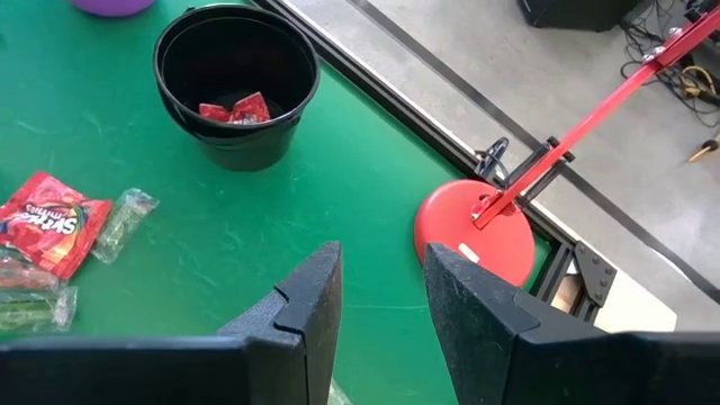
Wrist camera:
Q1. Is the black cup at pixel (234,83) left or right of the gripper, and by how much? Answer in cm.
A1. left by 16

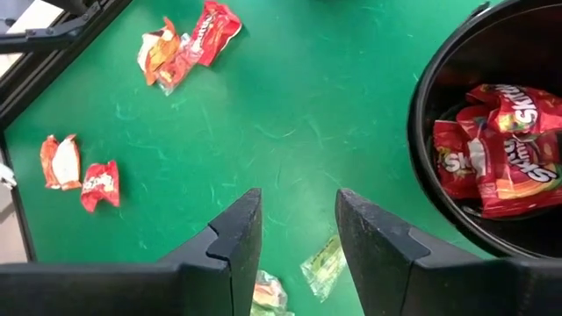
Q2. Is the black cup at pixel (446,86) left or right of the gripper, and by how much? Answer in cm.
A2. right by 11

